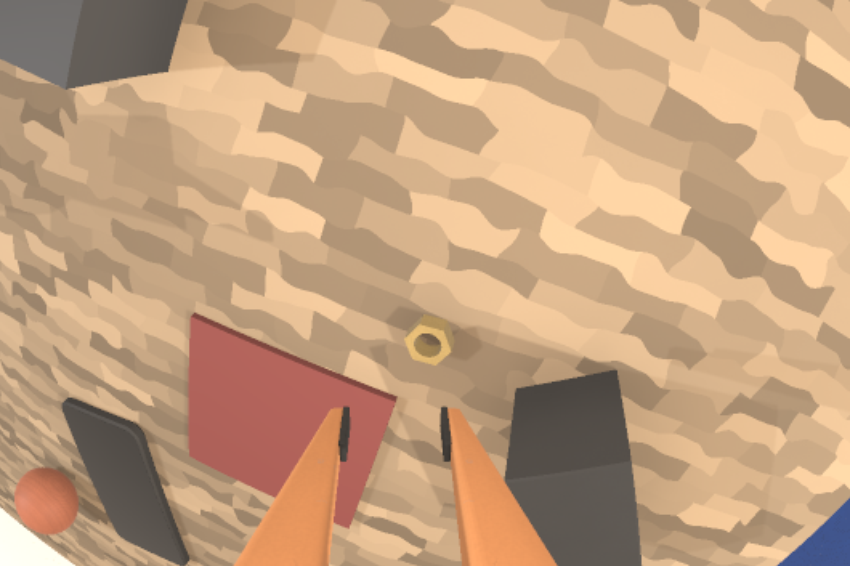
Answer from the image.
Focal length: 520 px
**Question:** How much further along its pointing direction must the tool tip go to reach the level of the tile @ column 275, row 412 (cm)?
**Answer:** 8.5

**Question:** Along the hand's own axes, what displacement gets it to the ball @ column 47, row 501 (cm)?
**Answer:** 26.9 left; 19.3 down; 10.8 forward

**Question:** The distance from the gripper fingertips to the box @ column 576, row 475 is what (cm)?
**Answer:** 6.4

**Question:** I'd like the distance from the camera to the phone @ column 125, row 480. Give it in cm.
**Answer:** 30.3

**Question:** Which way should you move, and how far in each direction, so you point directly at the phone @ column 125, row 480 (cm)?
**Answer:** 18.6 left; 16.1 down

